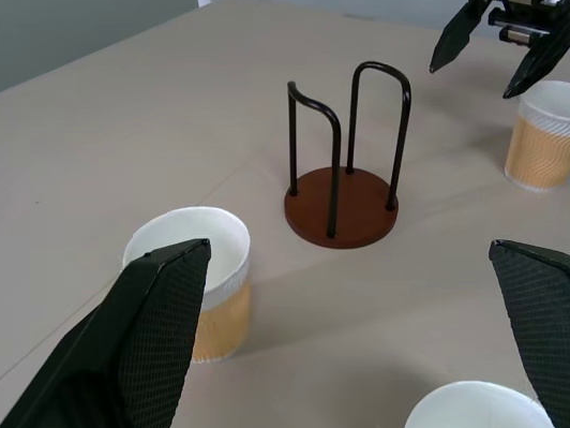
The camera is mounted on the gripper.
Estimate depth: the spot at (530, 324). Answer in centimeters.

8.4 centimeters

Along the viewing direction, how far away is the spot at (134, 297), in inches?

2.7 inches

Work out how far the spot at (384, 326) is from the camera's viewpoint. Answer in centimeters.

30.0 centimeters

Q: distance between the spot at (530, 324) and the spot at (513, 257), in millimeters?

15 millimeters

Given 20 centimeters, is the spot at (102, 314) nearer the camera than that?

yes

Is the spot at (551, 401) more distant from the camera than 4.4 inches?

no

